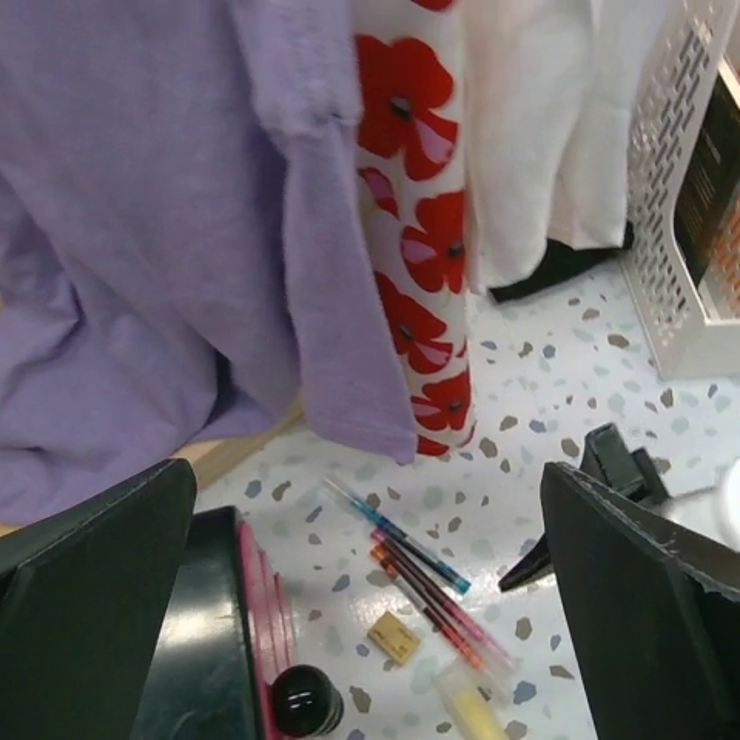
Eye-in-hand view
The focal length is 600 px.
To line the gripper up with the eraser seen at (392,635), it needs to move 0.3 centimetres to the right.
To reach the black knob, the hand has to go left.
Along the tool axis, the eraser seen at (392,635) sits beyond the tool tip by 6.3 centimetres.
